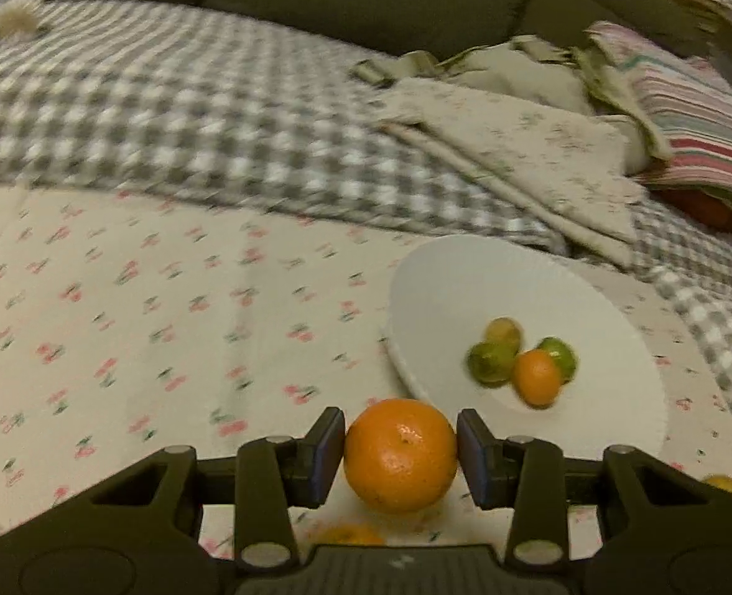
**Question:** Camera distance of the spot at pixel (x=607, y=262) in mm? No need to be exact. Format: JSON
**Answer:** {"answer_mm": 436}

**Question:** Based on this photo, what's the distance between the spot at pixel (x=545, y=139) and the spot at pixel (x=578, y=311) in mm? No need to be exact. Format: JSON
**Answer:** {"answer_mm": 284}

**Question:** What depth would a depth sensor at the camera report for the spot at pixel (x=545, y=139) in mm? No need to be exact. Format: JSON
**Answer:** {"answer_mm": 525}

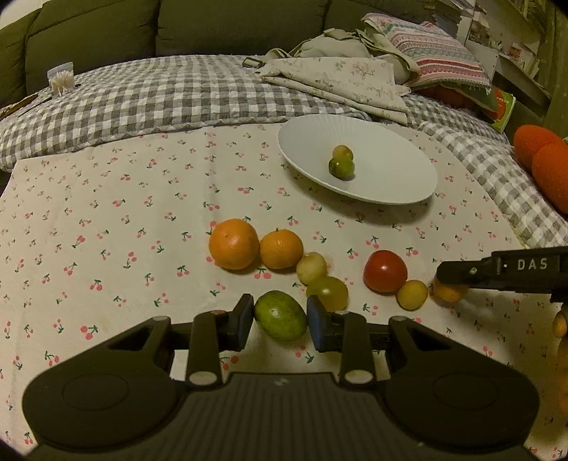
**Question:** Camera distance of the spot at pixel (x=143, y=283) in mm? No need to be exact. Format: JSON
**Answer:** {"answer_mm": 199}

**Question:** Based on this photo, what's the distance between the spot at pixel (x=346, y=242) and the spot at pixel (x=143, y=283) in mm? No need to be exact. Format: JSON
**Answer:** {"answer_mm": 191}

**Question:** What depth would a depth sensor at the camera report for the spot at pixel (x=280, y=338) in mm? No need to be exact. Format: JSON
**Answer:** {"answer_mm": 142}

